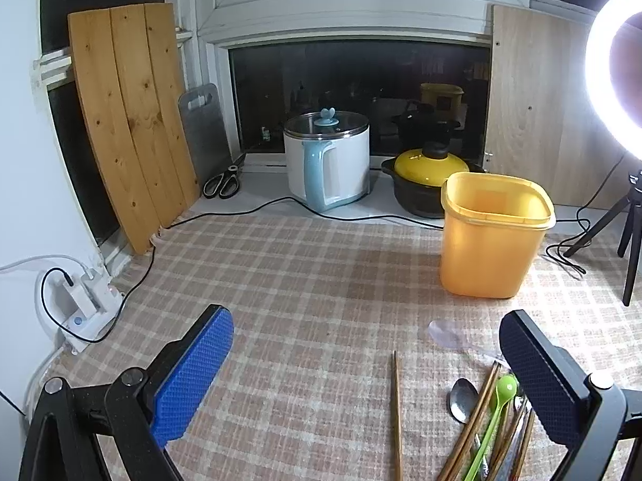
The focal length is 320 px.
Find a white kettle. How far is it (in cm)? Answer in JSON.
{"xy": [328, 144], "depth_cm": 53.6}
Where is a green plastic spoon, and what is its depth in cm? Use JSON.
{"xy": [505, 387], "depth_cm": 28.6}
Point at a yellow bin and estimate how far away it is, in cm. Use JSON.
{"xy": [496, 224], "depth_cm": 33.3}
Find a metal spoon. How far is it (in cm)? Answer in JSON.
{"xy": [461, 399], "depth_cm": 29.0}
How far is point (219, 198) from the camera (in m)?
0.66
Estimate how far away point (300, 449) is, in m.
0.25
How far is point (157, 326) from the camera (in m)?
0.36
